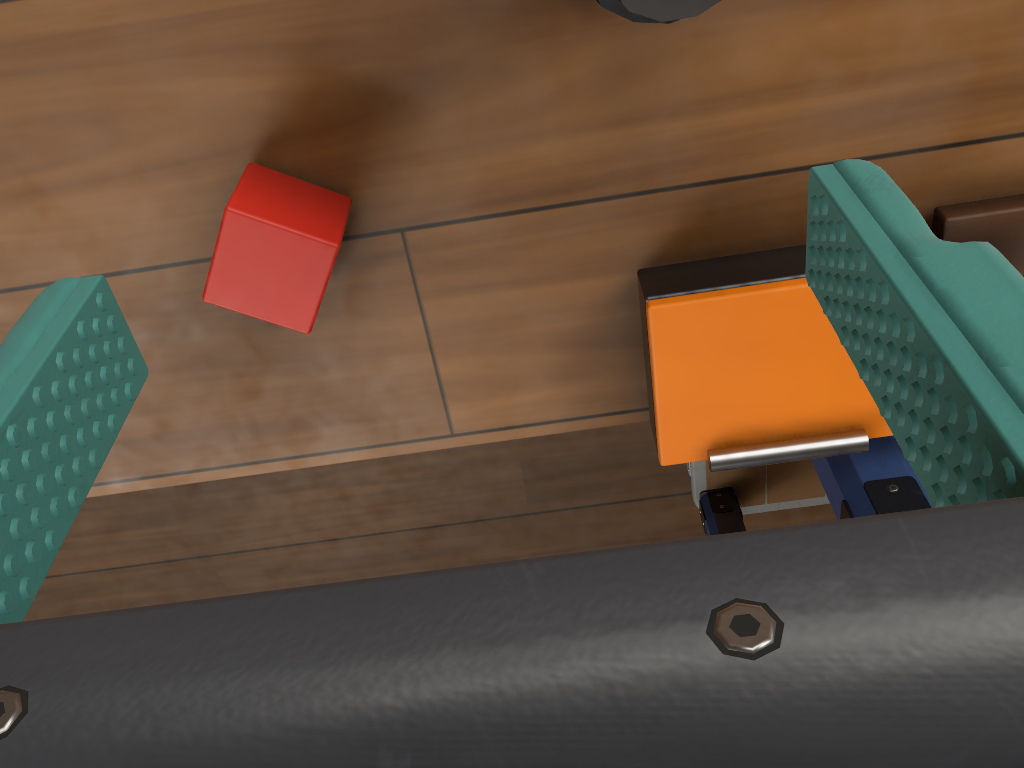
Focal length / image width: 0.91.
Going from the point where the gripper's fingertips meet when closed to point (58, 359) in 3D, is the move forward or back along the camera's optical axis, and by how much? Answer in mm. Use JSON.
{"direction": "back", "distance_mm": 19}

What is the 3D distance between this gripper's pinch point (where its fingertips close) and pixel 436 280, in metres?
0.322

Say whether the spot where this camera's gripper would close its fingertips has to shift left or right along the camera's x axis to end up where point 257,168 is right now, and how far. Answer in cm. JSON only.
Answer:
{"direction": "left", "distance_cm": 10.8}

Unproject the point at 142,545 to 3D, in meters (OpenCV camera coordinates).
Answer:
(-0.637, 0.279, 1.614)

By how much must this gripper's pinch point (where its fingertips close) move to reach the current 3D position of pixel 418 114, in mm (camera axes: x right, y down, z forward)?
(-33, -104, 269)

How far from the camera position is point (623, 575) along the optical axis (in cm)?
6.5

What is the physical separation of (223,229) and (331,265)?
4.7cm

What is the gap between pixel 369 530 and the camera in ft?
5.270

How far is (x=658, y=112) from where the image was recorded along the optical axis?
0.423 m

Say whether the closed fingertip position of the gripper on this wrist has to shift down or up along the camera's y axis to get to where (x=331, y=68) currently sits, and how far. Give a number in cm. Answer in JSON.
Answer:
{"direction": "up", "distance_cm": 12.0}

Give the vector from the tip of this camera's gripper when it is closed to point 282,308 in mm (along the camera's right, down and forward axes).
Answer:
(-94, -16, 269)

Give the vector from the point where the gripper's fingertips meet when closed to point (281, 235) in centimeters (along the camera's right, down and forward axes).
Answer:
(-9.0, -4.6, 24.8)

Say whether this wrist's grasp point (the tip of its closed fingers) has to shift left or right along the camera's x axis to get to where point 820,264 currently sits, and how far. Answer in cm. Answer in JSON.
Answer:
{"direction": "right", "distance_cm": 5.5}

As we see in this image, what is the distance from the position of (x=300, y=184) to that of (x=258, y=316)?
6.5 centimetres

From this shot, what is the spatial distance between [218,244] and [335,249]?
0.163 feet

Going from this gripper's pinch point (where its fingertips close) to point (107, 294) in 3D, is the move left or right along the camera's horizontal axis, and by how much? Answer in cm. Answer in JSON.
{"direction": "left", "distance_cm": 5.6}

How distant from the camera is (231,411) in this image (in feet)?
1.691

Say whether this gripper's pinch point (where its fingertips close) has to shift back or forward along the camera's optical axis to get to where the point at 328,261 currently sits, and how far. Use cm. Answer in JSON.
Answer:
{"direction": "forward", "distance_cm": 25.5}

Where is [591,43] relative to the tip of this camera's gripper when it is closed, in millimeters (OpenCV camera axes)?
(43, -130, 253)

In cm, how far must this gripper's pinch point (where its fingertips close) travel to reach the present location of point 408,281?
32.4
